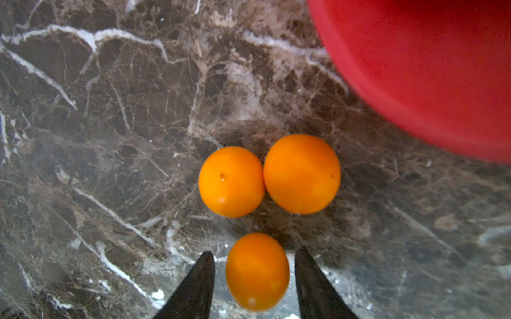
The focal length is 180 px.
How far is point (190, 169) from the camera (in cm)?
11.5
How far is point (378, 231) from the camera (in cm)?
9.2
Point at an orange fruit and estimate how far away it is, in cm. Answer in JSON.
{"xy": [302, 166], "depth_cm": 7.0}
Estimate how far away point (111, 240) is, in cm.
14.2
